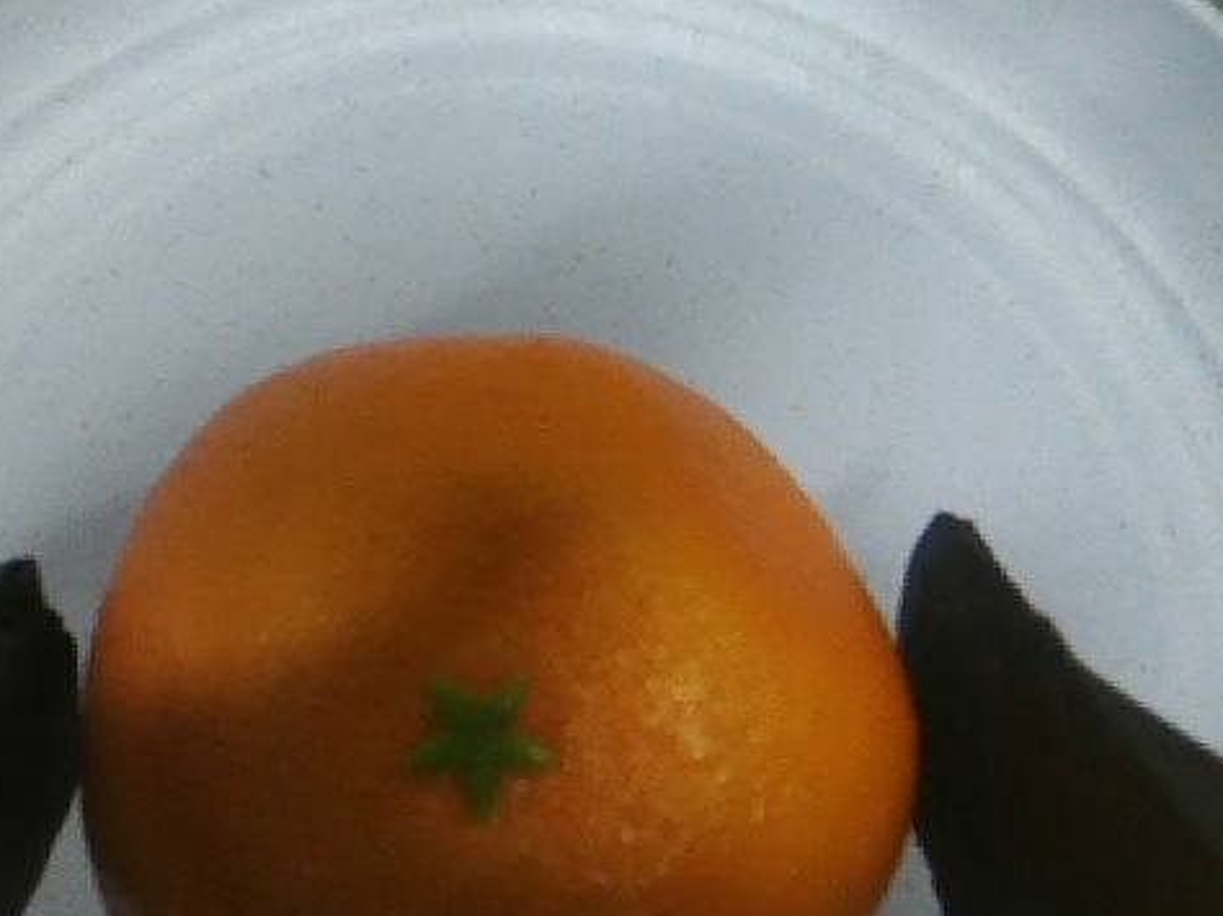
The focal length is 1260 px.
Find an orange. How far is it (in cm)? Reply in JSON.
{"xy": [499, 718], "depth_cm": 8.2}
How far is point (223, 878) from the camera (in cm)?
8.5
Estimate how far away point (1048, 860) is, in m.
0.085
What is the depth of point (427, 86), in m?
0.173
